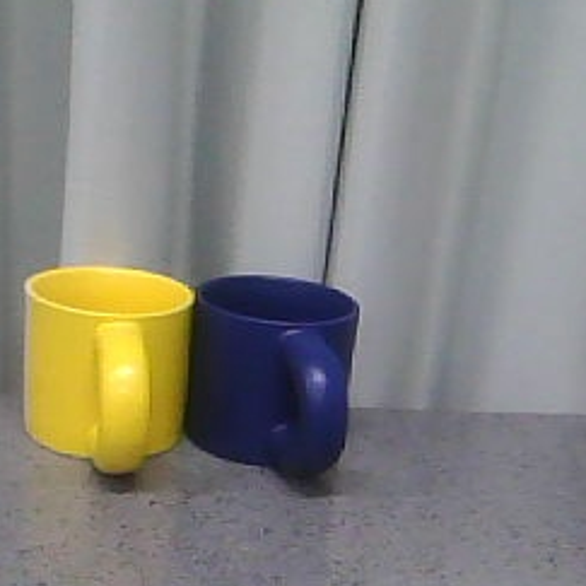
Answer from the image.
Would lifting the yellow mug at pixel <107, 338> straight up in the picture leave it on the left side of the image? Format: JSON -> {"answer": "yes"}
Packing a shelf left to right in the order shown in the photo, does the blue mug at pixel <273, 338> go in after or before the yellow mug at pixel <107, 338>? Format: JSON -> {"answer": "after"}
